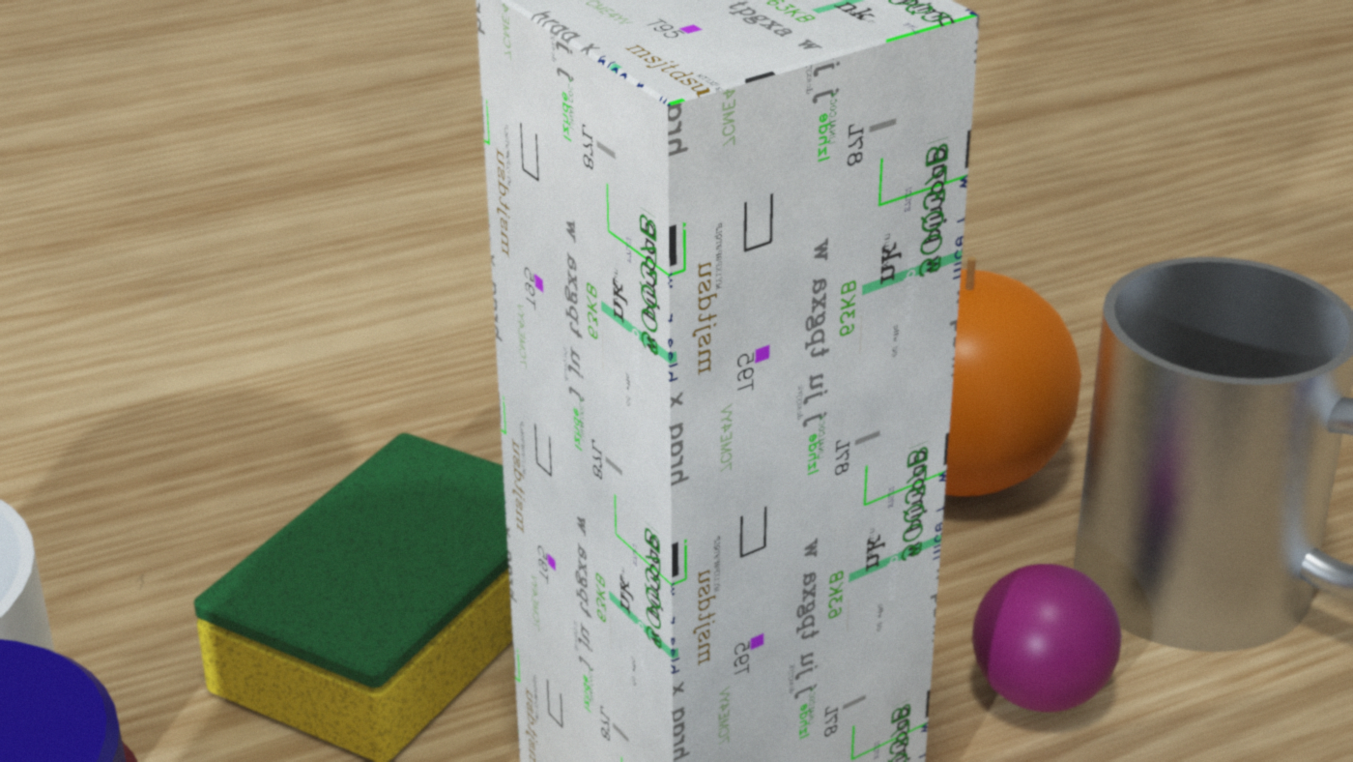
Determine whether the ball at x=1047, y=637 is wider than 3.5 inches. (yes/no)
No.
